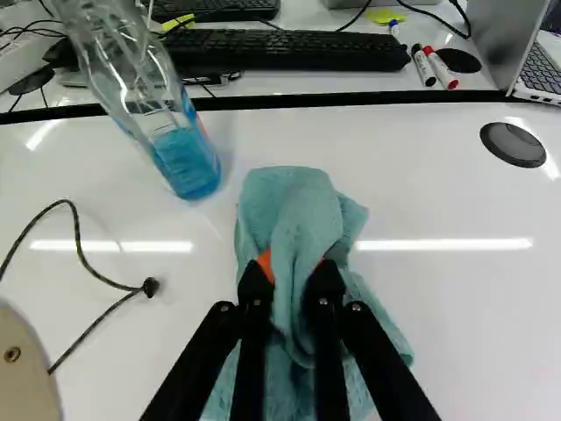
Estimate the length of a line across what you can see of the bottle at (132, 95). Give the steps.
Actual size ≈ 5.8 cm
Endpoints: (106, 109), (176, 74)
Size in the image = √((176 − 106)² + (109 − 74)²) = 78 px
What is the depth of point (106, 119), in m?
0.328
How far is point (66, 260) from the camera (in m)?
0.218
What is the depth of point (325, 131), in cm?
30.8
